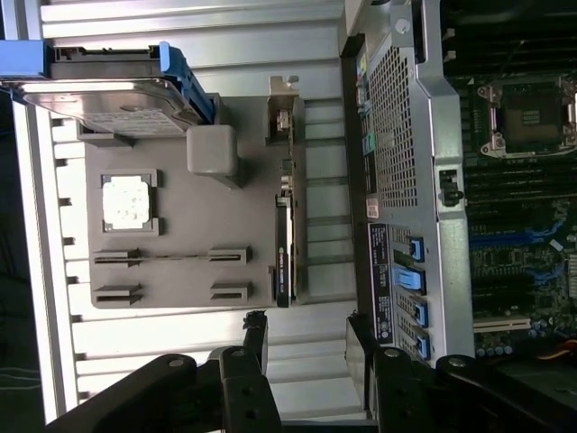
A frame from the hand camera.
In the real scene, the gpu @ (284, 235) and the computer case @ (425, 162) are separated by 0.121 m, point to point.
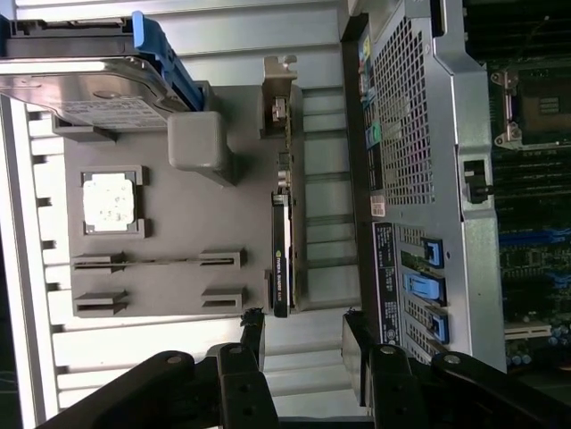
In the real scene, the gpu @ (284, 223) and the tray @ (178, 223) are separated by 0.121 m, point to point.
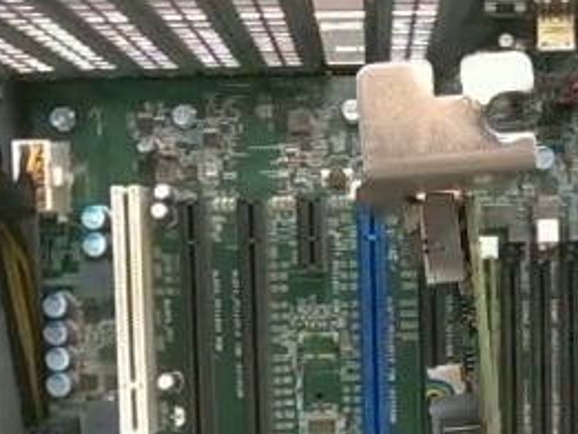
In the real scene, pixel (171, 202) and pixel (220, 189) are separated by 0.017 m, point to point.
